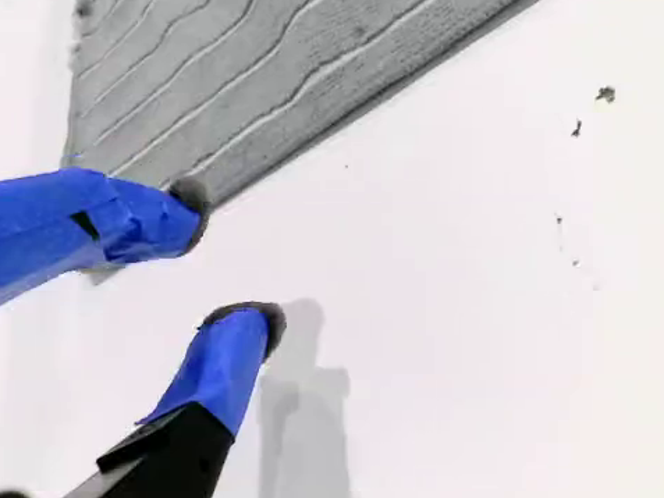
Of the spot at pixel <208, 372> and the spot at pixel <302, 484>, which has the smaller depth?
spot at pixel <208, 372>
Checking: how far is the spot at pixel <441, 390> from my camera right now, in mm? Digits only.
135
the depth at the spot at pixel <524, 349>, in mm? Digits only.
128
